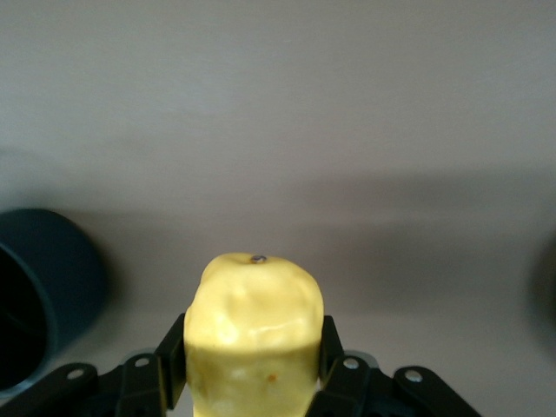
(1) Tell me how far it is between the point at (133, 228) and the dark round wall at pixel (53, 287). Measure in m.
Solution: 0.088 metres.
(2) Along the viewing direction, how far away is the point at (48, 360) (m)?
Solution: 0.301 metres.
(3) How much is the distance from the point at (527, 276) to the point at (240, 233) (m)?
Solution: 0.273 metres.
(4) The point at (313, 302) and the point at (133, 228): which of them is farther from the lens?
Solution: The point at (133, 228).
